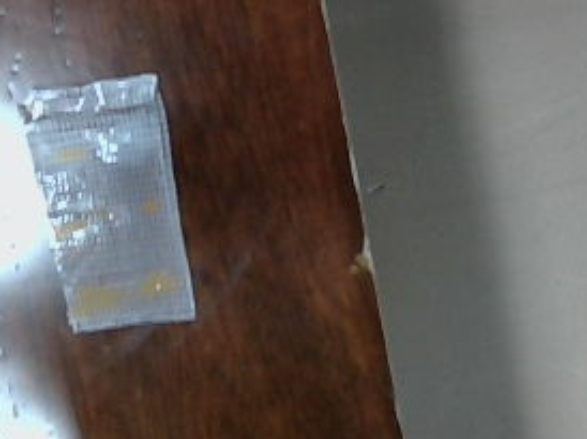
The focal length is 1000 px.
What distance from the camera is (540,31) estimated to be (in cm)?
43.8

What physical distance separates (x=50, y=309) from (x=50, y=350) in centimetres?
1.1

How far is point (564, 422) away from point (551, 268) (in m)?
0.078

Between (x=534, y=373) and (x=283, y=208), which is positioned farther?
(x=534, y=373)

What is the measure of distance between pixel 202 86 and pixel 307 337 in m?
0.067

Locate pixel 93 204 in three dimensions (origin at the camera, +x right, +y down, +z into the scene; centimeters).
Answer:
(-4.8, -0.4, 23.8)

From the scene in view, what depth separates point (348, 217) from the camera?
0.799 feet

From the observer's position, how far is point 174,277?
0.244m

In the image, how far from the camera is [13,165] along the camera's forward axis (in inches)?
9.33

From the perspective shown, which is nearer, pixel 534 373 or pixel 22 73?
pixel 22 73

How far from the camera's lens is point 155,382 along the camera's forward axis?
253 mm

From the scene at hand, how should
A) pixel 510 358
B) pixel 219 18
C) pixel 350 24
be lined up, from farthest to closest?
pixel 510 358 → pixel 350 24 → pixel 219 18

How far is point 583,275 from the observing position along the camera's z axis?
47.0 cm

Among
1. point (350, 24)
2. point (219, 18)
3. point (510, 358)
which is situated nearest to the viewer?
point (219, 18)

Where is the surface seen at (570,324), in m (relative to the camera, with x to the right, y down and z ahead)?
(0.127, 0.048, 0.476)

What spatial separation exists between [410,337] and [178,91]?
268 mm

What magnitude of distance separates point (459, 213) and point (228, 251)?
0.765ft

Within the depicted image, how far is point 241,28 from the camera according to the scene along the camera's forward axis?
0.230 metres

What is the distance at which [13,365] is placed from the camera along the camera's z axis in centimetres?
25.0

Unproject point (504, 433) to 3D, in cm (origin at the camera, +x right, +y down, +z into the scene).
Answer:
(10.0, 10.2, 49.1)

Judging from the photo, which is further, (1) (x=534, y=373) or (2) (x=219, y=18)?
(1) (x=534, y=373)

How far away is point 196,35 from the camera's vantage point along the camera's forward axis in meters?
0.230

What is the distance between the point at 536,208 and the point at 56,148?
280 mm
